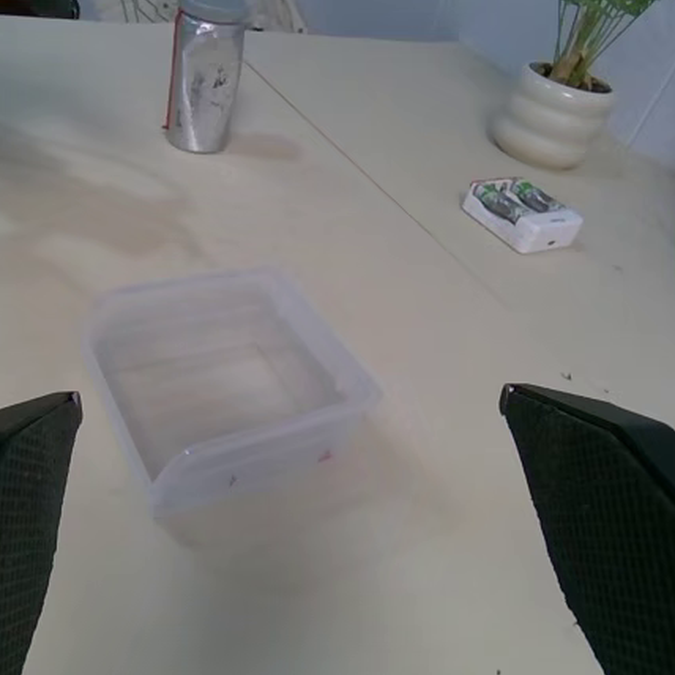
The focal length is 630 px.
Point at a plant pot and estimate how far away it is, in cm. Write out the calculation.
Pixel: (549, 114)
Opposite edges: (503, 103), (597, 136)
Apparent size = √((597 − 503)² + (136 − 103)²) = 100 px
Real size ≈ 9.9 cm
Depth = focal length × real size ÷ apparent size = 630 × 9.9 ÷ 100 = 62.4 cm
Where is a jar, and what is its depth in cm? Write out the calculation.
Pixel: (202, 74)
Opposite edges: (171, 67), (240, 75)
Apparent size = √((240 − 171)² + (75 − 67)²) = 69 px
Real size ≈ 5.3 cm
Depth = focal length × real size ÷ apparent size = 630 × 5.3 ÷ 69 = 48.4 cm
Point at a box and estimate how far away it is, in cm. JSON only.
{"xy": [226, 388], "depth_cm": 32.3}
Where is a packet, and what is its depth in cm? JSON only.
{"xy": [521, 215], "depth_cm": 50.8}
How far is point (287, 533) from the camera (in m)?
0.26
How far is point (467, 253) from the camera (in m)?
0.49
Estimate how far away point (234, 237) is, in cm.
44.0
